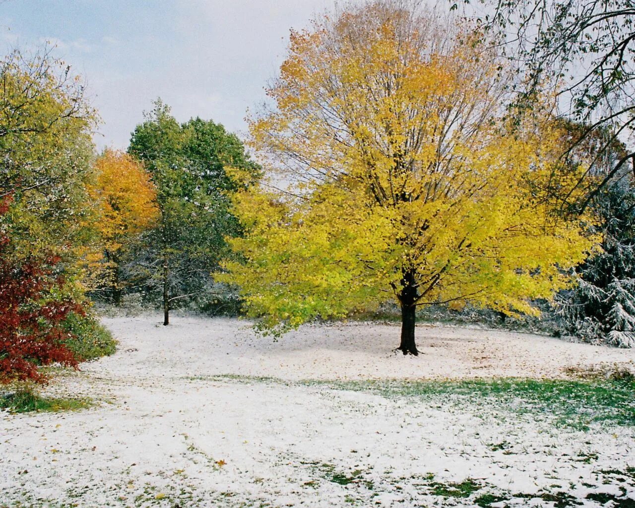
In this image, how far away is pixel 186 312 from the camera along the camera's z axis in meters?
25.3

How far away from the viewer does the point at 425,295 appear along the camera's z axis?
537 inches

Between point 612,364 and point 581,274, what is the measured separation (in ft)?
19.0

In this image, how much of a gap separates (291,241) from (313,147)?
8.70ft

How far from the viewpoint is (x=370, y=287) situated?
12.6 m

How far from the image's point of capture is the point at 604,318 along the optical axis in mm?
16500

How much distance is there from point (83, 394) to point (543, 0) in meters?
8.69

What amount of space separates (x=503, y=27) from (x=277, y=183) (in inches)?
323

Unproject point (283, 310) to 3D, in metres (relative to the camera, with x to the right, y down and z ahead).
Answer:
(-0.93, 1.51, 11.77)

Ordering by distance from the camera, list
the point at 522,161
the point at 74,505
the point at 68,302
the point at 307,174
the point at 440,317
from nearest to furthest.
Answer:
the point at 74,505
the point at 68,302
the point at 522,161
the point at 307,174
the point at 440,317

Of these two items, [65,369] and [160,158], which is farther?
[160,158]

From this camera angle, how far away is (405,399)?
7.49m

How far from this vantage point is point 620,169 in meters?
15.9

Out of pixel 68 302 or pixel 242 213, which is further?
pixel 242 213

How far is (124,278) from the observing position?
26.8m

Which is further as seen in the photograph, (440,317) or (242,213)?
(440,317)

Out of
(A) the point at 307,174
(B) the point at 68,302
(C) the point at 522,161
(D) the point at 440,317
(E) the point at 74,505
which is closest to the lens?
(E) the point at 74,505

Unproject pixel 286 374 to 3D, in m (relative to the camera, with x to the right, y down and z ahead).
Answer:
(-0.82, 3.18, 11.59)

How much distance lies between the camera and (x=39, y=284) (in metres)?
6.07

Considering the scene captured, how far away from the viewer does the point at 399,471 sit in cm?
416

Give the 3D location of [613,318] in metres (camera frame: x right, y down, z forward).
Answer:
(10.79, 2.36, 15.96)

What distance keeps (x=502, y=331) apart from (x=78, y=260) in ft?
60.1

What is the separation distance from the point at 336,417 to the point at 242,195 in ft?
26.0
